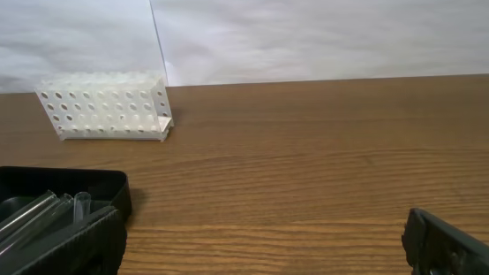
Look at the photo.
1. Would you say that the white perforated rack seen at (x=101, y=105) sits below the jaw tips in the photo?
No.
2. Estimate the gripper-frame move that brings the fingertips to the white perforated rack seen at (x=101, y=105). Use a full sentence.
The fingertips will meet the white perforated rack seen at (x=101, y=105) after a gripper-frame move of 261 millimetres left, 97 millimetres down and 341 millimetres forward.
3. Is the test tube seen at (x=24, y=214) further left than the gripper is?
Yes.
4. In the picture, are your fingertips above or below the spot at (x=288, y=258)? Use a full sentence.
The fingertips appear above the spot at (x=288, y=258) in the picture.
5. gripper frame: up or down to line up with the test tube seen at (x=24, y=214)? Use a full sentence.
In the tool frame, the vertical direction toward the test tube seen at (x=24, y=214) is down.
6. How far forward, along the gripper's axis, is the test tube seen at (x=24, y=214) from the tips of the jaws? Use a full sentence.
Depth-wise, along the approach, the test tube seen at (x=24, y=214) lies in front of the fingers by 156 millimetres.
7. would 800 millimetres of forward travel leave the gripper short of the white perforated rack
No.
